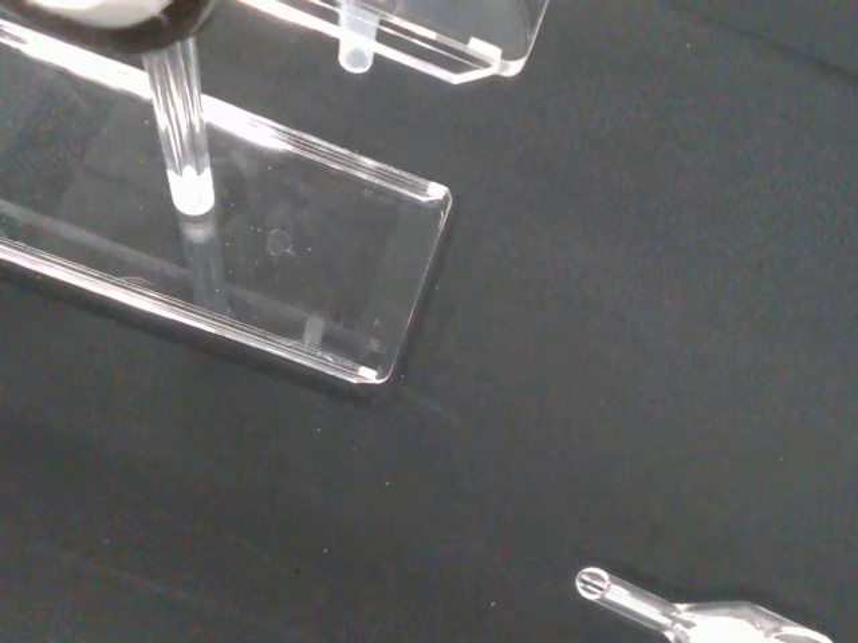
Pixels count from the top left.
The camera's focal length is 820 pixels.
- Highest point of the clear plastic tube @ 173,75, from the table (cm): 9.9
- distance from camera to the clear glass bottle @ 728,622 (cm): 31.0
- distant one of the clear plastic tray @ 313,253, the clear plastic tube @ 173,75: clear plastic tray
